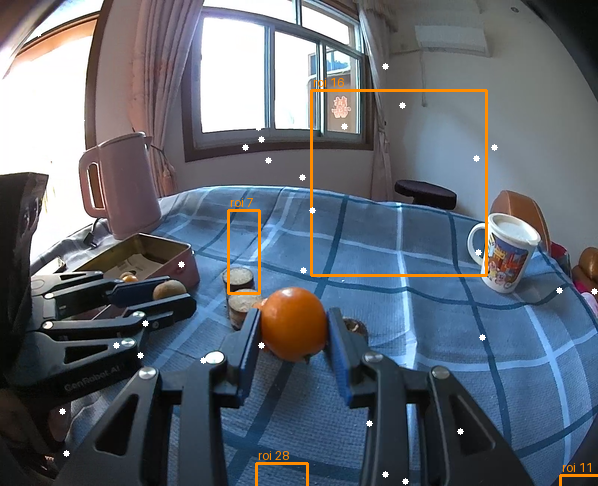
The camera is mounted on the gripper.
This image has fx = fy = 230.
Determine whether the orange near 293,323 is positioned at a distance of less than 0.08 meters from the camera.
nope
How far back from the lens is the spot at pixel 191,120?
approximately 0.999 meters
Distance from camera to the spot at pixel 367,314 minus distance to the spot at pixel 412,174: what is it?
approximately -1.957 meters
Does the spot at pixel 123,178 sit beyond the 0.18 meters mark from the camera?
yep
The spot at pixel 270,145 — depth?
approximately 1.396 meters
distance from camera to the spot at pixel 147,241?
approximately 0.313 meters
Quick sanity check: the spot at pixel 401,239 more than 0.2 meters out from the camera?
yep
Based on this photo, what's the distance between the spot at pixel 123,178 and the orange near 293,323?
approximately 0.486 meters
